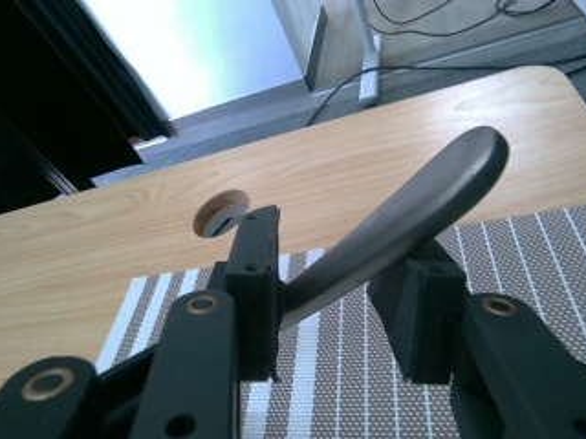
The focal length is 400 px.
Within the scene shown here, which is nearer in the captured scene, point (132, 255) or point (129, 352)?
point (129, 352)

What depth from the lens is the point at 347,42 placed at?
73.61 inches

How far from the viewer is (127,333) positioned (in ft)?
0.856

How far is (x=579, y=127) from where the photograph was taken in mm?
228

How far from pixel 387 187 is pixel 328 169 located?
0.174ft

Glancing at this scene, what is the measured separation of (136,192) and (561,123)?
1.145 ft

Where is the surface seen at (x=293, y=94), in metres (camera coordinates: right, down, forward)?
(0.004, -0.544, 1.724)

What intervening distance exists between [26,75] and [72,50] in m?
0.517

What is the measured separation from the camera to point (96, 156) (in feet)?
4.712

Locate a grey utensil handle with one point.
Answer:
(416, 207)

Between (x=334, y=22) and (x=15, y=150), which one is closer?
(x=15, y=150)

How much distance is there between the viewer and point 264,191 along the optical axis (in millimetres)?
306

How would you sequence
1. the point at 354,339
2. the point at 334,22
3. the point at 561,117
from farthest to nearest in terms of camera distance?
the point at 334,22
the point at 561,117
the point at 354,339

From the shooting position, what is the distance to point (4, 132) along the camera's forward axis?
52.91 inches

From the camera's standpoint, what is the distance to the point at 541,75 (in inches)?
10.59

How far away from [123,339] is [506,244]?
235 mm

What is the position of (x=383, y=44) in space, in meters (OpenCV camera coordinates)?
(0.392, -0.757, 1.715)

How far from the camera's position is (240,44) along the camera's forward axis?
1.622 meters
